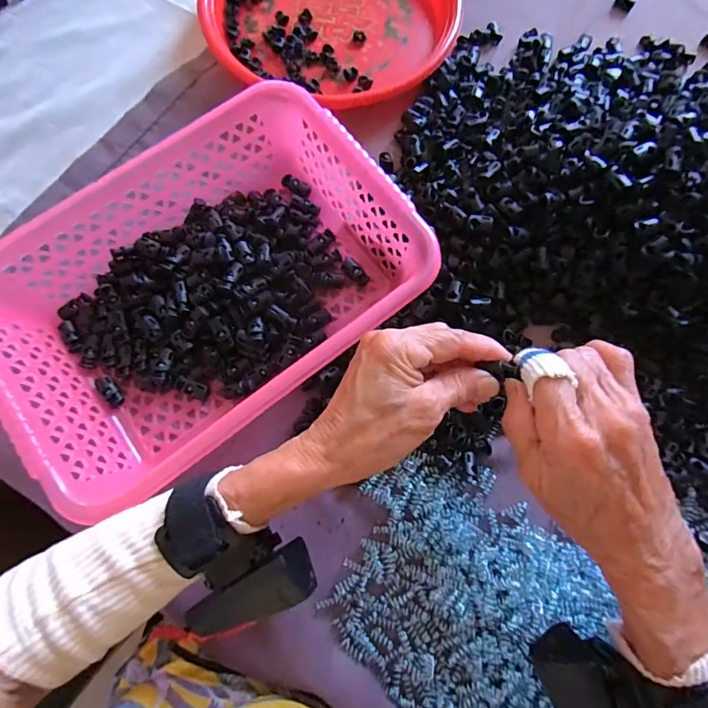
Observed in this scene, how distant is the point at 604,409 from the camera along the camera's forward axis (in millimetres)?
223

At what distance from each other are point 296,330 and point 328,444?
15.7 centimetres

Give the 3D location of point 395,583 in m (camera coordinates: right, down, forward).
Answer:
(0.031, 0.168, 0.341)

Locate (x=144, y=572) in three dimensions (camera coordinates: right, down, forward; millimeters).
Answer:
(-109, 112, 242)

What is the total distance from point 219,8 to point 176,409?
400mm

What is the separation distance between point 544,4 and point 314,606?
621 mm

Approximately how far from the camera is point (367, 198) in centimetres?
34.9

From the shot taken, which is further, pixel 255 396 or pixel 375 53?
pixel 375 53

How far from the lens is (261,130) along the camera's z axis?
377 mm

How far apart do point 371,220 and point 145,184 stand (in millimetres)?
184

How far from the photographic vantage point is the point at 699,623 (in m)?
0.23

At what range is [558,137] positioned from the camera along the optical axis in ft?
1.17

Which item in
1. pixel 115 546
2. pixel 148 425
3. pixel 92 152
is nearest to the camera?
pixel 115 546

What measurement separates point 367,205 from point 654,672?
0.34 metres

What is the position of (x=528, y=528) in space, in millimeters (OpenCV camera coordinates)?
(132, 130, 344)

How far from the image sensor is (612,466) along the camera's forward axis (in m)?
0.22

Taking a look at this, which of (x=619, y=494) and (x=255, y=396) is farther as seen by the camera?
(x=255, y=396)

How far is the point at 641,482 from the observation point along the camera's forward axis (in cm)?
21.9

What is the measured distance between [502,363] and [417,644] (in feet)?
0.71

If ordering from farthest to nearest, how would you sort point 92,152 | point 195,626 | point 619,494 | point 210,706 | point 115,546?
point 92,152, point 210,706, point 195,626, point 115,546, point 619,494

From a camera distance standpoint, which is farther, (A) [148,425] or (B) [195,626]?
(A) [148,425]

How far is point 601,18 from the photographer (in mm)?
453

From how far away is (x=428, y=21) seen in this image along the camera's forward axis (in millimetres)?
446
